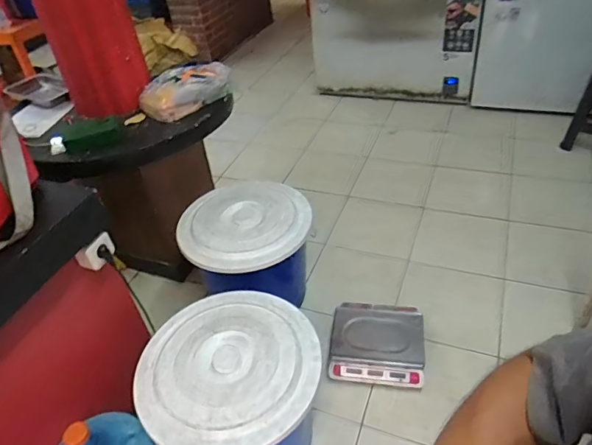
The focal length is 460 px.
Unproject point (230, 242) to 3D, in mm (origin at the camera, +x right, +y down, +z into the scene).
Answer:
(-236, 73, 1661)

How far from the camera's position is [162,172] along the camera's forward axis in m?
1.902

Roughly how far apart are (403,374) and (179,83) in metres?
1.353

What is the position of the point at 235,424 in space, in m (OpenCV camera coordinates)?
(-0.149, 0.497, 1.126)

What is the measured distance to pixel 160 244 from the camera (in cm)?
210.5

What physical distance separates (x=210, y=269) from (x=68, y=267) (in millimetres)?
511

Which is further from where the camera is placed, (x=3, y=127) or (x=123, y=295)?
(x=123, y=295)

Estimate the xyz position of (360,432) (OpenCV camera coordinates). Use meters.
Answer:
(0.213, 0.696, 1.516)

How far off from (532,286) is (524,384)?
69.82 inches

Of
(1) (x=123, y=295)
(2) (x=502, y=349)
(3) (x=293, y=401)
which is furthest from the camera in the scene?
(2) (x=502, y=349)

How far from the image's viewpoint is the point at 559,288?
6.357ft

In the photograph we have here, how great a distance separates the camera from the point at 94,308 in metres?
1.251

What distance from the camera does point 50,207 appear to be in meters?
1.203

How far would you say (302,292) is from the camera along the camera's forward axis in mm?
2078

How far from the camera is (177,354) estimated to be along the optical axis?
1298 millimetres

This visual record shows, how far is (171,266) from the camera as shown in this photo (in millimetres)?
2187

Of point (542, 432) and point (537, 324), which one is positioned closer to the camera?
point (542, 432)

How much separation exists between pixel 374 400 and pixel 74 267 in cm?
107.1

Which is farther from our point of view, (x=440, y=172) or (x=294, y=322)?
(x=440, y=172)

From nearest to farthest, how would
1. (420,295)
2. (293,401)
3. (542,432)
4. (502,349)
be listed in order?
(542,432) < (293,401) < (502,349) < (420,295)

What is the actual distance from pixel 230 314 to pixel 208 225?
444 mm

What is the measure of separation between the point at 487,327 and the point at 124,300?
57.04 inches

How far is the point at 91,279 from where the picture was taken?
1237 mm
